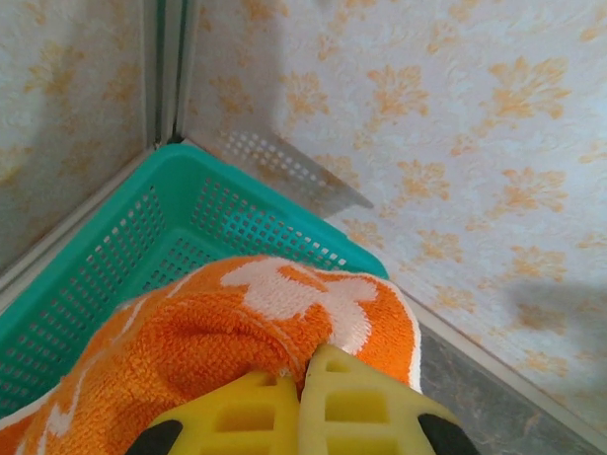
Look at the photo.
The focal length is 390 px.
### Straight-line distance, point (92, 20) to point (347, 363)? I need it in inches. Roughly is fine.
13 inches

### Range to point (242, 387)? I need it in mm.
75 millimetres

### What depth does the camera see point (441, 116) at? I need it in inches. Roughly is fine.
13 inches

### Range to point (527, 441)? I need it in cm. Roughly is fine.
48 centimetres

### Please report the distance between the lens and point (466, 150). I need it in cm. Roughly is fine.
34 centimetres

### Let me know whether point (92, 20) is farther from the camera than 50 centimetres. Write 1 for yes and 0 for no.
0

